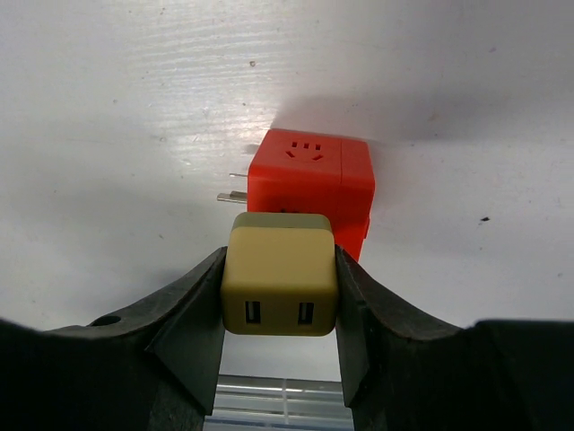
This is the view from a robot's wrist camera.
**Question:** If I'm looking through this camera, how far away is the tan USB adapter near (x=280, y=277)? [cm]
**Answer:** about 12.1 centimetres

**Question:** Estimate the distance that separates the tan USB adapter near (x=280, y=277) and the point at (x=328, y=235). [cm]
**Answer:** about 2.9 centimetres

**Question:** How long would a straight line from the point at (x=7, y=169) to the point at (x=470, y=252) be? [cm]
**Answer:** about 32.6 centimetres

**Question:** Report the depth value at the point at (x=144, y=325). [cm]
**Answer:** about 7.2 centimetres

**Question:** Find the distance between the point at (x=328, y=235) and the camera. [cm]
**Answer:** about 13.9 centimetres

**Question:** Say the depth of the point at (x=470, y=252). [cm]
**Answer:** about 24.0 centimetres

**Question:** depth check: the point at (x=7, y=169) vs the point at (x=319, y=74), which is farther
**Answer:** the point at (x=7, y=169)

